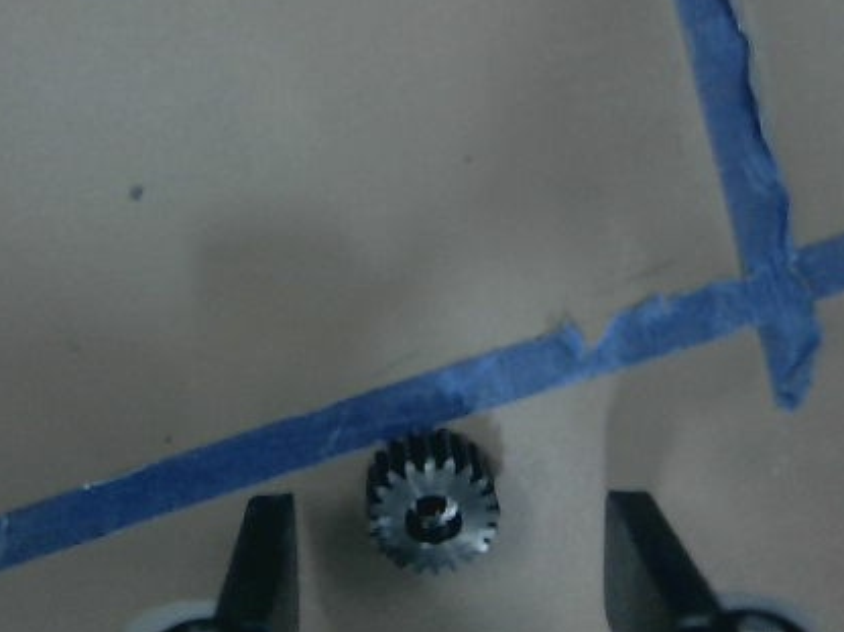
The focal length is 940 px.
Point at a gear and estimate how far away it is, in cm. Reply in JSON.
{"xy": [432, 492], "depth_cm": 15.5}
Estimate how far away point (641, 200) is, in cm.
15.1
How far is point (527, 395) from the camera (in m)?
0.159
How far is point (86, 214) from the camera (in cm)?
14.9
